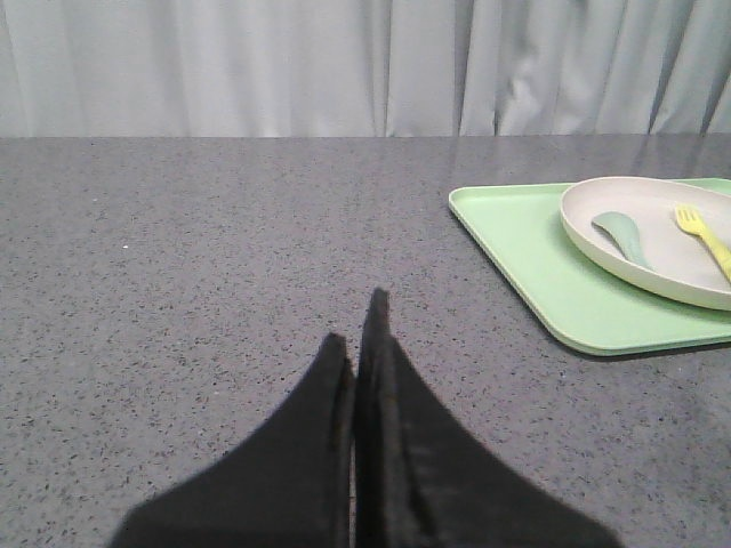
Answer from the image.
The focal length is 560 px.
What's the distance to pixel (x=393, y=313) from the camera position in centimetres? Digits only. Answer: 42
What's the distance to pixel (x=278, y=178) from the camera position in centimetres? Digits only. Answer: 63
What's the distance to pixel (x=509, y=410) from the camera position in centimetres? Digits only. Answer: 34
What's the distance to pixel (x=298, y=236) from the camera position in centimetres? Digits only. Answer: 51
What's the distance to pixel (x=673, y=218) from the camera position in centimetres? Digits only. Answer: 58
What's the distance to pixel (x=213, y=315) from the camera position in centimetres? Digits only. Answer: 40
